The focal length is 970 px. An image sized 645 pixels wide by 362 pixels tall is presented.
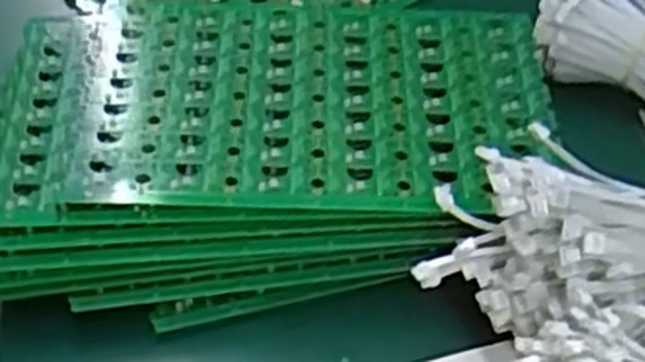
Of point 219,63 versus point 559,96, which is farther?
point 559,96

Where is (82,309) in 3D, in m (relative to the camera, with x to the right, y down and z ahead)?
(-0.086, 0.046, 0.350)

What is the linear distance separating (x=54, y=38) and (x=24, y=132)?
56mm

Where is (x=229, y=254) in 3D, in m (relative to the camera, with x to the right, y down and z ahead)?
(-0.033, 0.026, 0.347)

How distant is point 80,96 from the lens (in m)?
0.39

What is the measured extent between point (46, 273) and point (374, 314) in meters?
0.12

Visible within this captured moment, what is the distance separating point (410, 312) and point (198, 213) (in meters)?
0.09

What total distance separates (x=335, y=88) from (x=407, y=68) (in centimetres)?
3.1

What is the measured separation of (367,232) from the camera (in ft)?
1.14

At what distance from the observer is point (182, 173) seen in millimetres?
350

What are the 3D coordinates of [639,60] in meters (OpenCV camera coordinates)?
(0.140, -0.053, 0.428)

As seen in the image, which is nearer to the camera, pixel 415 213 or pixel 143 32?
pixel 415 213

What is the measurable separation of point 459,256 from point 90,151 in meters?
0.14

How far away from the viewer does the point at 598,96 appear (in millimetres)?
453

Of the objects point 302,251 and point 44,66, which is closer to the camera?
point 302,251

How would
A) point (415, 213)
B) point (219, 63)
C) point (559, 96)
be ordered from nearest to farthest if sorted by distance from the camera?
point (415, 213), point (219, 63), point (559, 96)

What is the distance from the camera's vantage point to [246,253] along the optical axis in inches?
13.67

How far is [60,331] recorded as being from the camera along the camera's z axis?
0.36m

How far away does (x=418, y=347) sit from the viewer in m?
0.36

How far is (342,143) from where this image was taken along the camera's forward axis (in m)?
0.36

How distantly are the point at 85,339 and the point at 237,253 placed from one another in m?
0.07

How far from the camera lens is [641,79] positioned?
1.410ft

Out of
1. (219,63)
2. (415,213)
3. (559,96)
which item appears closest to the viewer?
(415,213)
